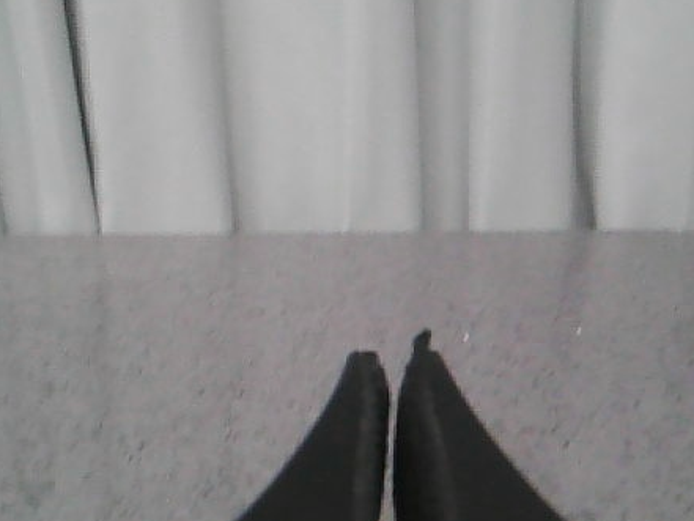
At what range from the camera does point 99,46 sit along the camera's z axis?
58.4 centimetres

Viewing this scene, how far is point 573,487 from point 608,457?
30 mm

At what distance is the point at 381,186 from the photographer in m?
0.638

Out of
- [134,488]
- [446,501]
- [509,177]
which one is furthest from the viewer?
[509,177]

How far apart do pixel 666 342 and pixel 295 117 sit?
33.4cm

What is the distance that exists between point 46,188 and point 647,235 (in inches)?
19.47

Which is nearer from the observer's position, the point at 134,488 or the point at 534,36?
the point at 134,488

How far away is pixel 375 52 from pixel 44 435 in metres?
0.350

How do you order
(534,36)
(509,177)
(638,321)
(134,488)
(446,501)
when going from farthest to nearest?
(509,177)
(534,36)
(638,321)
(134,488)
(446,501)

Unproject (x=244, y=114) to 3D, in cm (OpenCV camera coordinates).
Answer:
(-8.5, -12.2, 64.4)

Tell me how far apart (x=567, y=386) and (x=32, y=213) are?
0.441 meters

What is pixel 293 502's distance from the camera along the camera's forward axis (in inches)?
3.01

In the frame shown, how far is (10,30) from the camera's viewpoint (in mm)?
578

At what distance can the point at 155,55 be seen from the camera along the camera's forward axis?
59.1cm

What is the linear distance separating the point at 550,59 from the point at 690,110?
0.125 m

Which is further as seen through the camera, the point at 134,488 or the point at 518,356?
the point at 518,356

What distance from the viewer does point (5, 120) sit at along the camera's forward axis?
60.9 cm

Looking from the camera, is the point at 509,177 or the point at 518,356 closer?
the point at 518,356

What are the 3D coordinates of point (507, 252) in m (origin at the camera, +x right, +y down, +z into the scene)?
(0.127, -0.006, 0.609)

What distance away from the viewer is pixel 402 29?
585 millimetres

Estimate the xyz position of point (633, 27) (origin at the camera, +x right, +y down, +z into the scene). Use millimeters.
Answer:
(232, -188, 605)

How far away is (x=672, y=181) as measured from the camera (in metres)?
0.648

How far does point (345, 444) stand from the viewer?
8.7 centimetres
